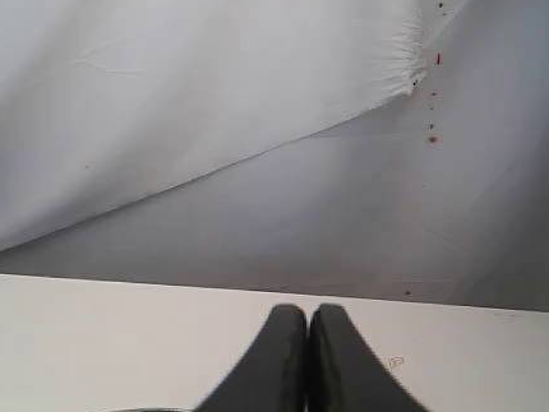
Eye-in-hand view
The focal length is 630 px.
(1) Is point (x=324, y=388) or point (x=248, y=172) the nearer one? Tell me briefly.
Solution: Point (x=324, y=388) is nearer.
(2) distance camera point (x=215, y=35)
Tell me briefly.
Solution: It's 0.787 m away.
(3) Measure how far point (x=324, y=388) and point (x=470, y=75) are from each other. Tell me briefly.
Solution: Roughly 0.767 m in a straight line.
